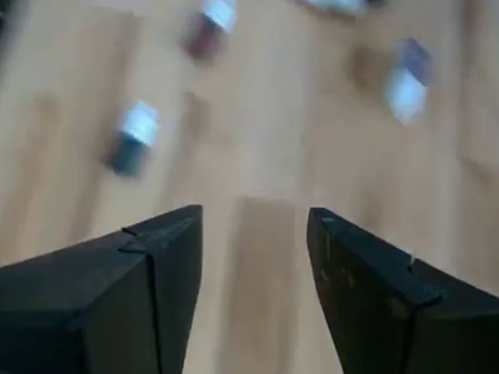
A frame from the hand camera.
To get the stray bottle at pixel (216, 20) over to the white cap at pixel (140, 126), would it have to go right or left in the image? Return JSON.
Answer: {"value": "left"}
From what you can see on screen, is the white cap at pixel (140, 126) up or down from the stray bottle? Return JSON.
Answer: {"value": "down"}
